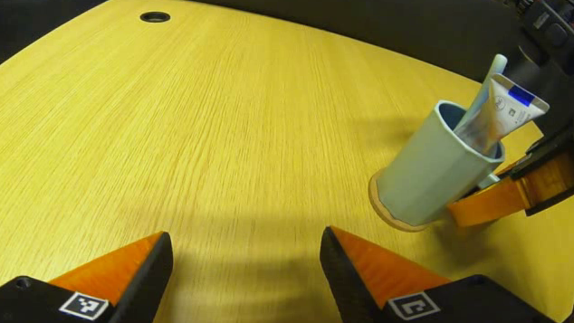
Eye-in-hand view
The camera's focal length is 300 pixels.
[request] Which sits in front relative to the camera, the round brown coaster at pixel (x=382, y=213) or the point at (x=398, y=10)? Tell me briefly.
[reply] Going with the round brown coaster at pixel (x=382, y=213).
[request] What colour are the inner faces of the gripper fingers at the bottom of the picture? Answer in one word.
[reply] Orange
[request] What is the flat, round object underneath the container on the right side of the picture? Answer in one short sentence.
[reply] It is a round brown coaster.
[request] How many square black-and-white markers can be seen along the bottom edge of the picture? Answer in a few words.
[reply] Two markers.
